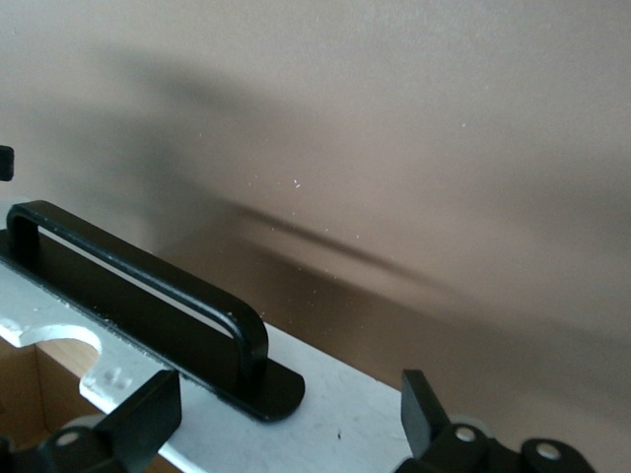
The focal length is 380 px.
the handle at pixel (138, 271) vs pixel (464, 144) nearer:
The handle at pixel (138, 271).
Distance (pixel (370, 298), pixel (464, 144)):
13 centimetres.
pixel (238, 413) or pixel (370, 298) nearer camera:
Pixel (238, 413).
pixel (367, 337) z distance from camera:
29 centimetres.
